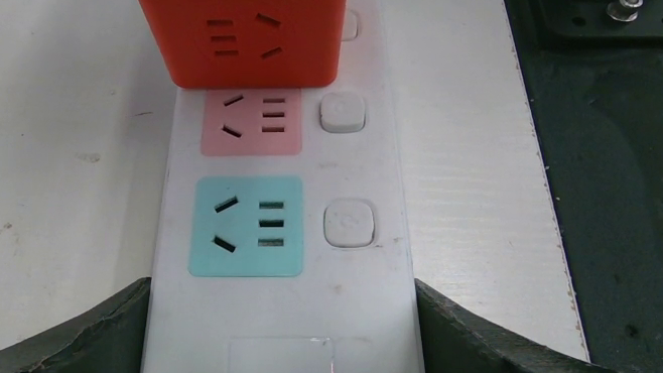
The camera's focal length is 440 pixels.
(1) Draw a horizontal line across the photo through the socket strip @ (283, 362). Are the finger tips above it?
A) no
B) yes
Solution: B) yes
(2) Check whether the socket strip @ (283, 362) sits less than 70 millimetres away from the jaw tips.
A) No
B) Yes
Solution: B) Yes
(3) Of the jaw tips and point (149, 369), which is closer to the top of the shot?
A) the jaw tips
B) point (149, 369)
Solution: A) the jaw tips
